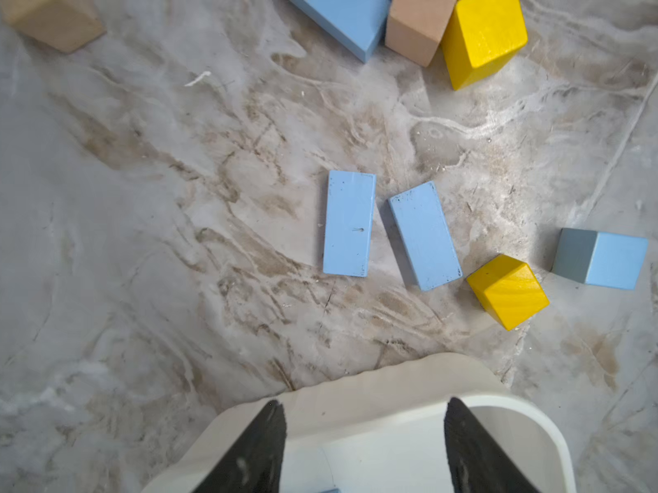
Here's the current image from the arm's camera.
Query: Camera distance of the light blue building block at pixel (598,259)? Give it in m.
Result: 0.160 metres.
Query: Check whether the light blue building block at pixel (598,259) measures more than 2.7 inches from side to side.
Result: No.
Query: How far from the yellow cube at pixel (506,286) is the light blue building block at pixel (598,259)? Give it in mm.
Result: 54 millimetres.
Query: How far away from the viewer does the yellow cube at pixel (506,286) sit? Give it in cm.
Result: 16.3 centimetres.
